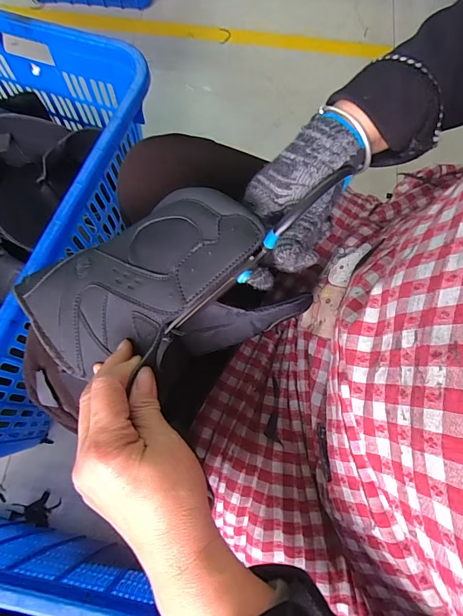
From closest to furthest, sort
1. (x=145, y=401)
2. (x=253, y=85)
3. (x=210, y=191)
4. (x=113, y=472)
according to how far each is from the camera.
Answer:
(x=113, y=472) → (x=145, y=401) → (x=210, y=191) → (x=253, y=85)

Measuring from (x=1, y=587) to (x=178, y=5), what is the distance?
1489 mm

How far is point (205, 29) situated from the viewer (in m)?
1.172

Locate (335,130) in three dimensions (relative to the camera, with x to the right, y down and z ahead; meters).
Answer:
(0.078, -0.134, 0.276)

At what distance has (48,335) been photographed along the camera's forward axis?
311 millimetres

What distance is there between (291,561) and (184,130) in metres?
1.064

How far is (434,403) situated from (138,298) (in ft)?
0.679

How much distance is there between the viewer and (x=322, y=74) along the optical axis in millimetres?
1146

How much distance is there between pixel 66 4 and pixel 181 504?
151.6 cm

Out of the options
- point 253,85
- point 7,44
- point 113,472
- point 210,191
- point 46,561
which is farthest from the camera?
point 253,85

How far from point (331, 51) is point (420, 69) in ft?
3.537

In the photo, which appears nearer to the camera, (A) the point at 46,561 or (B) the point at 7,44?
(A) the point at 46,561

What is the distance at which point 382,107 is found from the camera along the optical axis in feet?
0.899

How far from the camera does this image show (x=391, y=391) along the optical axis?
0.181 meters

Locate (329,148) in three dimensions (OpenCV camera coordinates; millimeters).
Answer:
(73, -120, 275)

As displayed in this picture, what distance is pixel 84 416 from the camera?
24.4cm

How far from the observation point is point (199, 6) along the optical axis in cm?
119.1

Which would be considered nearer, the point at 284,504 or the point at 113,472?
the point at 113,472

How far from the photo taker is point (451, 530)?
14.0 centimetres

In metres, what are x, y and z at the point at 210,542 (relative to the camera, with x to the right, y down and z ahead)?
(-0.012, 0.139, 0.217)

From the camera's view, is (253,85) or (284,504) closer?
(284,504)

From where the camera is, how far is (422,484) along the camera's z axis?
0.512 feet

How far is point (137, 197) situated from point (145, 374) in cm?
21.4
